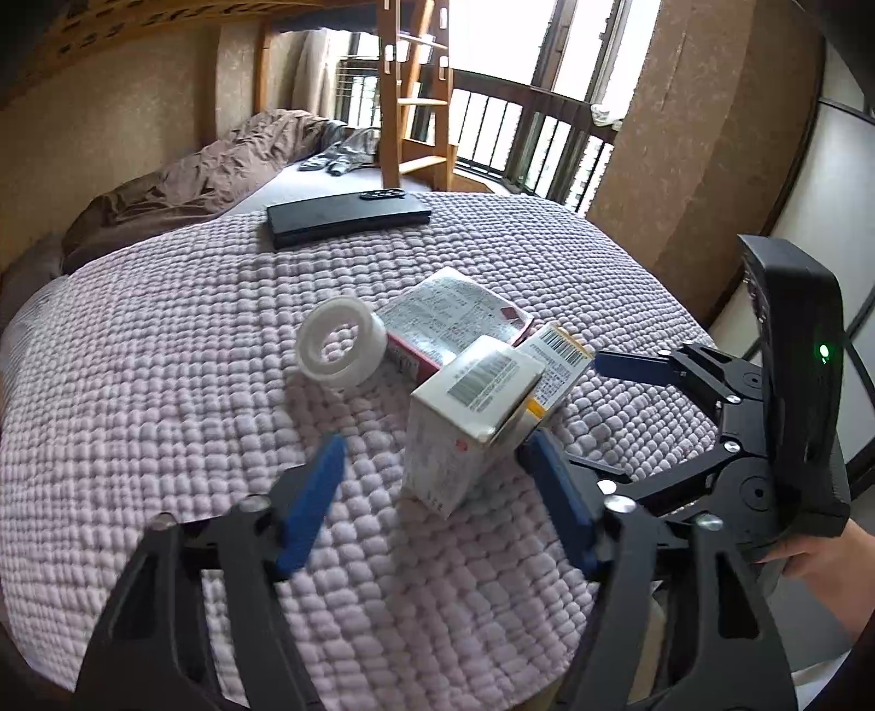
Input: Would the wooden bunk ladder have a bigger row number than the white tape roll in an image array where row 0 is the top?
1. yes
2. no
Output: 2
Input: If a cord tied at the lens exactly reached the wooden bunk ladder, would it be too short for the white tape roll?
1. yes
2. no
Output: 2
Input: A shout from the camera bounces off each object. Which of the wooden bunk ladder or the white tape roll sends its echo back slower?
1. the wooden bunk ladder
2. the white tape roll
Output: 1
Input: Cropping in from just one edge, from which edge, bottom or top, would the white tape roll survive longer than the wooden bunk ladder?
1. bottom
2. top
Output: 2
